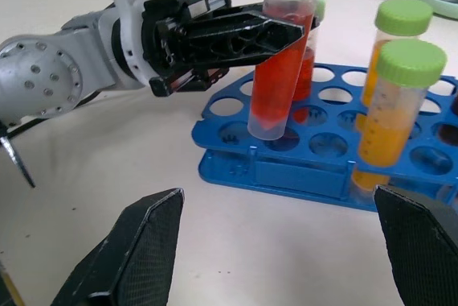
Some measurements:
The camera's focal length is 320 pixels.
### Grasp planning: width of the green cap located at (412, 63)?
About 31 mm.

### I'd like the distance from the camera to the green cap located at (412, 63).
Roughly 156 mm.

